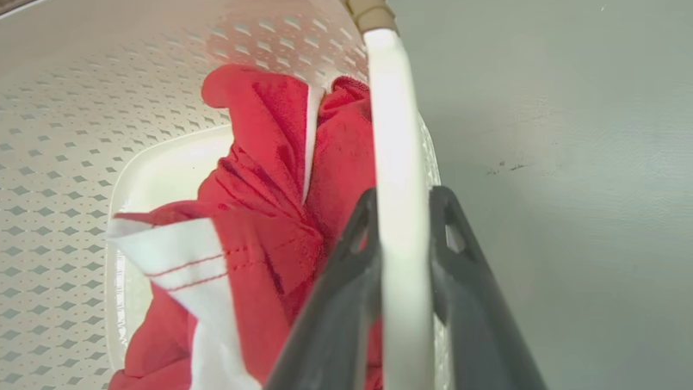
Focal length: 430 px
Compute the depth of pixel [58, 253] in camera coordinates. Approximately 0.288 m
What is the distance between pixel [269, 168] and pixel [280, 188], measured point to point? Approximately 0.010 m
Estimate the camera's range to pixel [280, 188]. Approximately 0.184 m
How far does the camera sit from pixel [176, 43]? Approximately 0.219 m
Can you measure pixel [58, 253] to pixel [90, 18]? Approximately 0.153 m
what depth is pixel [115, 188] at Approximately 0.304 m
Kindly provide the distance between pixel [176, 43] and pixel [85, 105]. Approximately 0.078 m
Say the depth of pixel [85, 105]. Approximately 0.260 m
